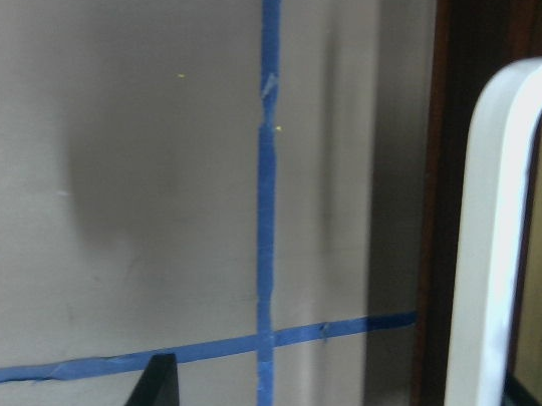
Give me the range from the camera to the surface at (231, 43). Looks like 23.3 cm.
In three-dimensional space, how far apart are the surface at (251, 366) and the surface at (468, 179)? Approximately 17.3 cm.
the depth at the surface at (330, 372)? It's roughly 29.1 cm from the lens.
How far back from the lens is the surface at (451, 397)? It's 14.9 cm away.
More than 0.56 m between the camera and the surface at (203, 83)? no
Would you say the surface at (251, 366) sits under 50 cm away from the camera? yes
